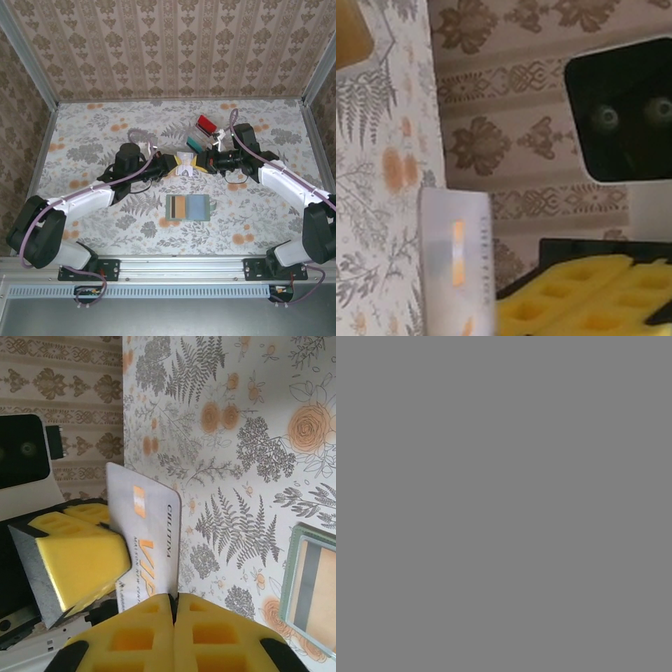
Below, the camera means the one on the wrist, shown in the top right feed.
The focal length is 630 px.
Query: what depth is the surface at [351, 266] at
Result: About 44.0 cm from the camera.
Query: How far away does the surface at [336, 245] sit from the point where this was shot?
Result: 42.3 cm from the camera.
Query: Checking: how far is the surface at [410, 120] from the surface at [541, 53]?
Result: Best guess: 19.5 cm.
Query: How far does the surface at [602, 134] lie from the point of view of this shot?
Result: Roughly 19.7 cm.
